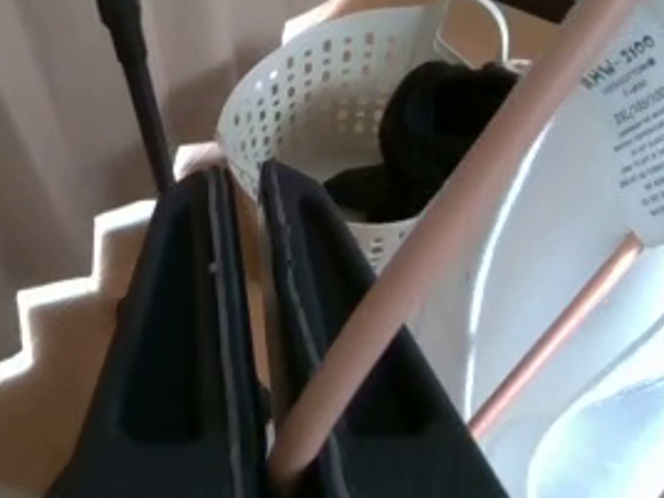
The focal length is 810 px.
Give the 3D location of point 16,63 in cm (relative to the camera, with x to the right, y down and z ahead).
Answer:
(-36.0, -21.3, 86.9)

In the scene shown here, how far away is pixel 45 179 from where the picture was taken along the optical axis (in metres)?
1.019

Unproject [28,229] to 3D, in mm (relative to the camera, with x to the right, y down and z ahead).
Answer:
(-412, -27, 1042)

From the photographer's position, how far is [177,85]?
119.7cm

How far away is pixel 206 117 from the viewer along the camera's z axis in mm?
1326

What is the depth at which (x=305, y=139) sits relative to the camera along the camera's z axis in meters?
1.397

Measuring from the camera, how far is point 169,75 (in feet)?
3.849

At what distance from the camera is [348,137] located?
4.643 ft

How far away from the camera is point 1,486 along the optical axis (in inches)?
45.12

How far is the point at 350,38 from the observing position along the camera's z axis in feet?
4.302

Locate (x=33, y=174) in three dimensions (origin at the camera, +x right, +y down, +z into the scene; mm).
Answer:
(-387, -97, 995)

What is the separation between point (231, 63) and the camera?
51.52 inches
